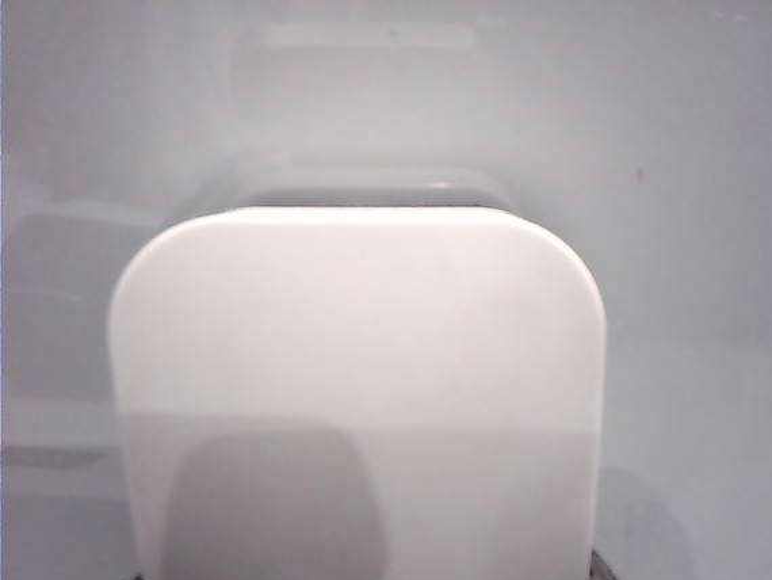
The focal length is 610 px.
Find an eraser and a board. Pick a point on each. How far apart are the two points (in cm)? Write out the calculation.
Eraser: at (360, 422), depth ≈ 7.3 cm
Board: at (730, 203), depth ≈ 10.4 cm
Difference in the image plane ≈ 6.6 cm
Depth difference = 10.4 - 7.3 = 3.1 cm
Total distance = sqrt(difference in the image plane^2 + depth difference^2) = sqrt(6.6^2 + 3.1^2) = 7.3 cm
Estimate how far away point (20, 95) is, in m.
0.092
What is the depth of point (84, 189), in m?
0.096
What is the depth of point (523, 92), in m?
0.097
